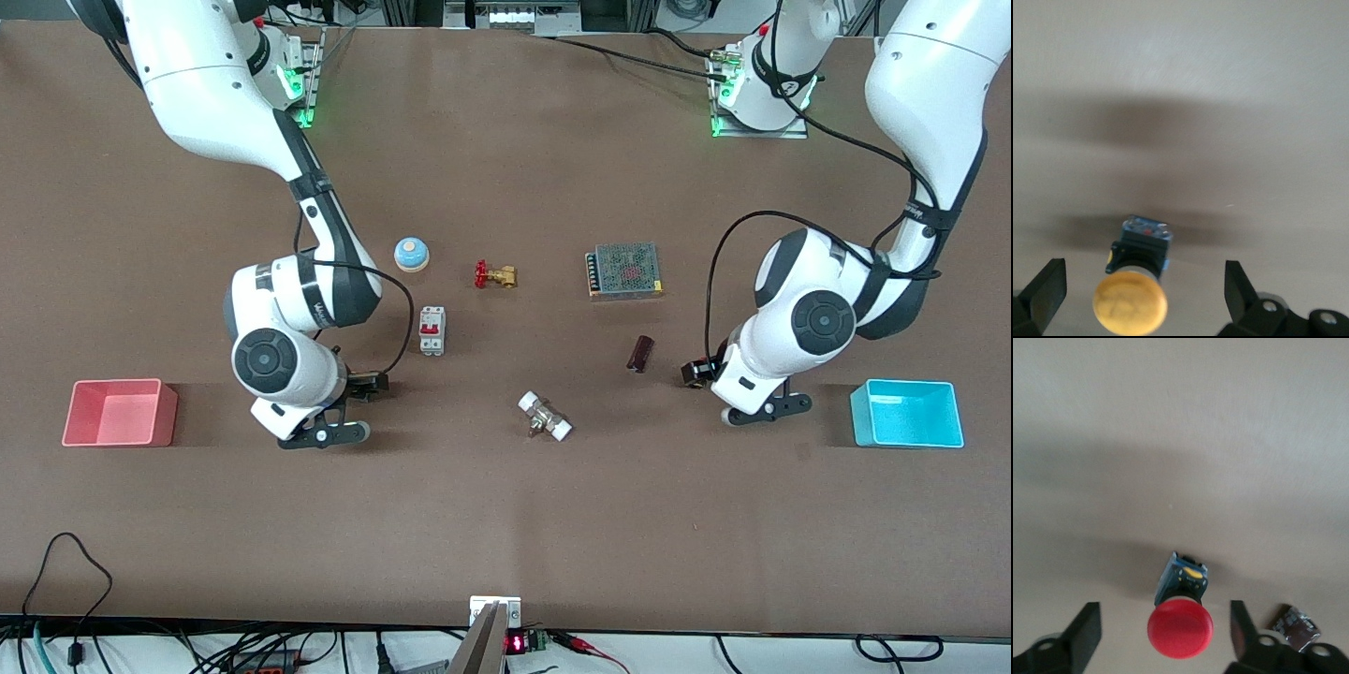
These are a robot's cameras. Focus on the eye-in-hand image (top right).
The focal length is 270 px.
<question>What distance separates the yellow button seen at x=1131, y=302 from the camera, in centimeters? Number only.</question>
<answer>13.6</answer>
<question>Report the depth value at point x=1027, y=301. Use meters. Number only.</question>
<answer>0.109</answer>
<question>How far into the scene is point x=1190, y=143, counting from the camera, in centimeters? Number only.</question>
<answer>19.6</answer>
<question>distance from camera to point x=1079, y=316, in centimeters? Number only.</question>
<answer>22.7</answer>
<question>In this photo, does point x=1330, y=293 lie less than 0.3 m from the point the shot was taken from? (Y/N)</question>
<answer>Y</answer>
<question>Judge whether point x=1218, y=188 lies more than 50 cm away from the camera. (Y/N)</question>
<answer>N</answer>
